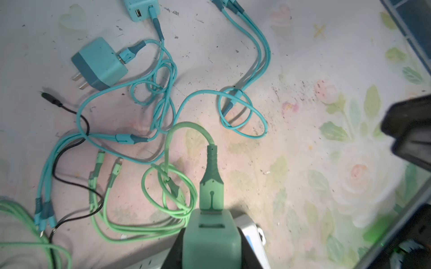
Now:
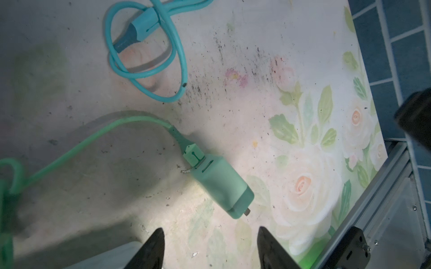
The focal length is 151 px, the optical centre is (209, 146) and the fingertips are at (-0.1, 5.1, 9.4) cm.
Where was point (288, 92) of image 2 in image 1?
[332, 103]
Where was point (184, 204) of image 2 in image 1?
[267, 193]
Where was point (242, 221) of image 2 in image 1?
[308, 202]
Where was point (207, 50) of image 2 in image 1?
[268, 96]
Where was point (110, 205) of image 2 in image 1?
[230, 195]
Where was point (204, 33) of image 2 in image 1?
[265, 87]
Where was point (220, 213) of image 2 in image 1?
[291, 197]
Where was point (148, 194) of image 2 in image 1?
[247, 188]
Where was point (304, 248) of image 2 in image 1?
[368, 223]
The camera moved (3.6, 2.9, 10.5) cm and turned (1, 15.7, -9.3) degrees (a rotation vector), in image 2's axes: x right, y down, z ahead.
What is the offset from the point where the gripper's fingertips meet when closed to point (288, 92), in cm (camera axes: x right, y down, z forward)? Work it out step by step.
Match in image 1: (332, 103)
Lens distortion: small
With the camera's turn undone = (332, 103) rotated by (-1, -15.7, 9.3) degrees = (278, 126)
Shift in y = 126 − 92 = 34 px
Pixels from centre = 126 − 146 = -20 px
Depth = (focal length × move down − pixels from centre × move ahead) / shift = (151 × 2.9 − (-20) × 10.5) / 34 = (437.9 − (-210)) / 34 = 647.9 / 34 = 19.1 cm
Right of the camera ≈ 10.0 cm
Down from the camera ≈ -6.4 cm
Offset = (right, down, depth) − fingertips = (10.0, -6.4, 19.1) − (-0.1, 5.1, 9.4) = (10.1, -11.5, 9.7) cm
Between the fingers? no
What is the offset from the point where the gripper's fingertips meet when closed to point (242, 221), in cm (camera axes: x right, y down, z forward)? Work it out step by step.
Match in image 1: (308, 202)
Lens distortion: small, but non-square pixels can throw off triangulation
Estimated depth ≈ 17.0 cm
Right of the camera ≈ 3.7 cm
Down from the camera ≈ 7.8 cm
Offset = (right, down, depth) − fingertips = (3.7, 7.8, 17.0) − (-0.1, 5.1, 9.4) = (3.8, 2.7, 7.6) cm
Between the fingers? no
